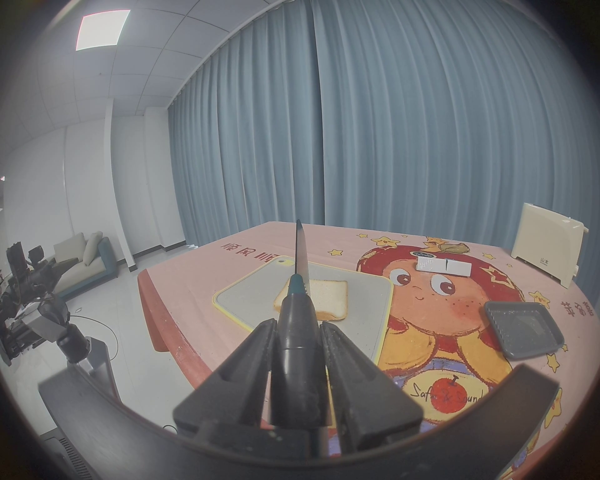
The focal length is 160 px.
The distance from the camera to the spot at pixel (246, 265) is 358 mm.
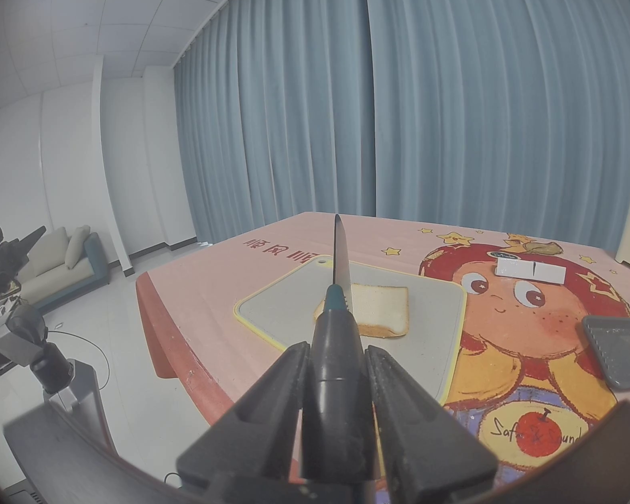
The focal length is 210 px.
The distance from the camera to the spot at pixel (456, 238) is 395 mm.
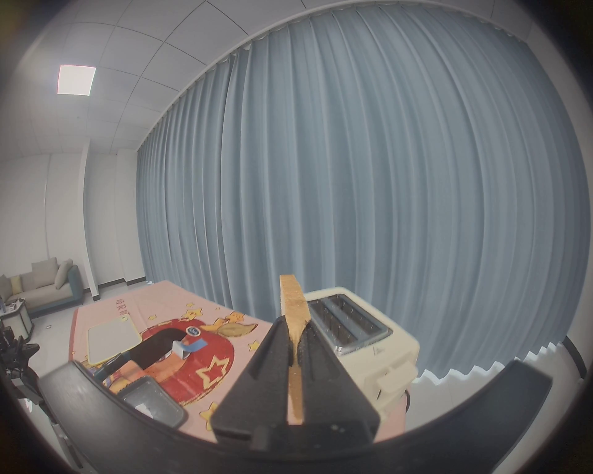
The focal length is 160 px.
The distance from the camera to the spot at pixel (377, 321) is 211 mm.
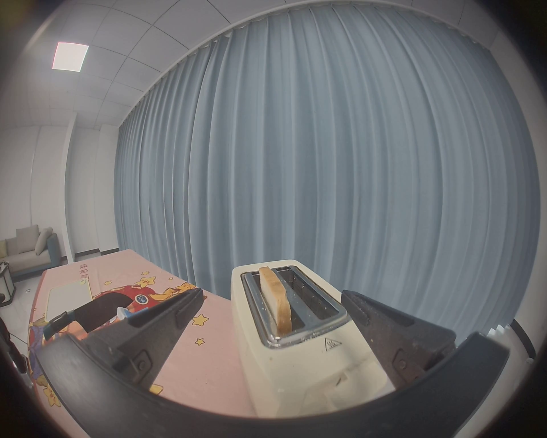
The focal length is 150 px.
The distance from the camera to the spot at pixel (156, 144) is 1288 mm.
